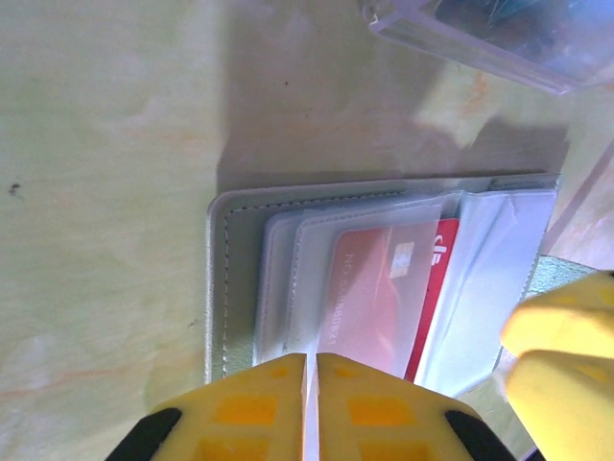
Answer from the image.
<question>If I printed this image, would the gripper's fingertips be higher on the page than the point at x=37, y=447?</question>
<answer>Yes.</answer>
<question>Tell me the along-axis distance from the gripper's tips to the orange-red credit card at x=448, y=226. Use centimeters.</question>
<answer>About 3.9 centimeters.</answer>
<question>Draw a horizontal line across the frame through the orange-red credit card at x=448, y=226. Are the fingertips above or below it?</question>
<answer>Below.</answer>
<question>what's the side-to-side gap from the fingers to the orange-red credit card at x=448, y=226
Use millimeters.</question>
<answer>44 millimeters right.</answer>
